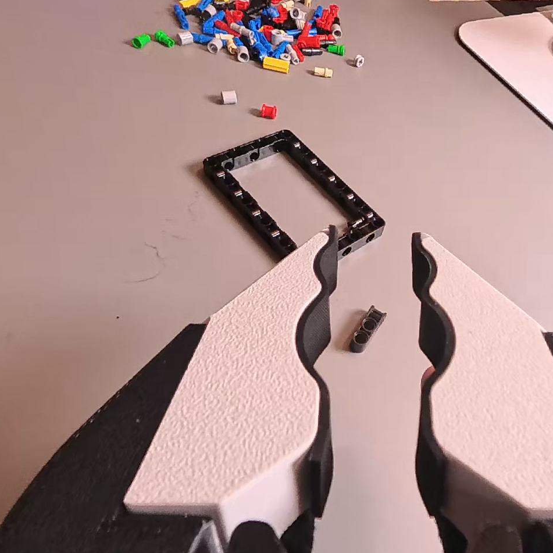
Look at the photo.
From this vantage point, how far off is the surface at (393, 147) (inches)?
11.3
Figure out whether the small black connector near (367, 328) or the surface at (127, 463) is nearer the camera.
surface at (127, 463)
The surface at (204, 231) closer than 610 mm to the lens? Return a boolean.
true
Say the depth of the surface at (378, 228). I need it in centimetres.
23.7
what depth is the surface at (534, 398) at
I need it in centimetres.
7.1
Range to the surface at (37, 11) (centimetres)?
34.6
